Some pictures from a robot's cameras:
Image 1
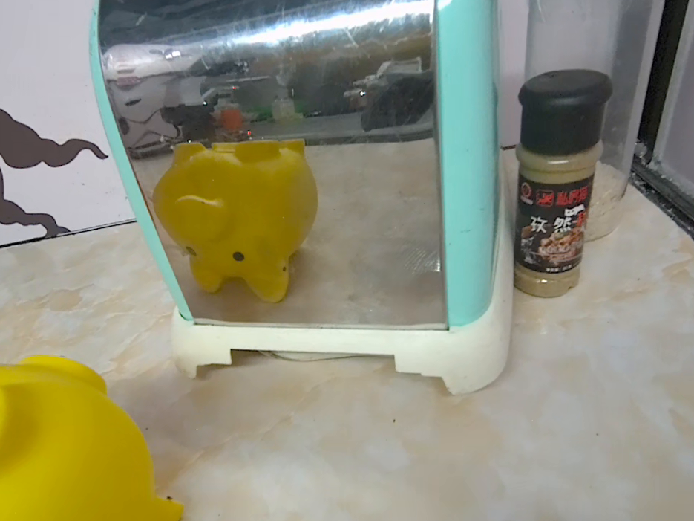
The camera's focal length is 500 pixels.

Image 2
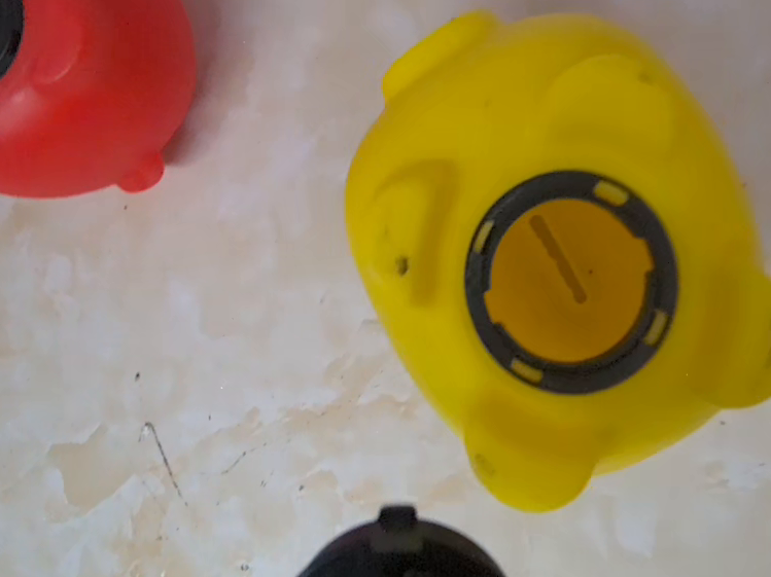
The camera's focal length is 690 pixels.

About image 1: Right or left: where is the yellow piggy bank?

left

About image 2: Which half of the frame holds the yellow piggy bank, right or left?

right

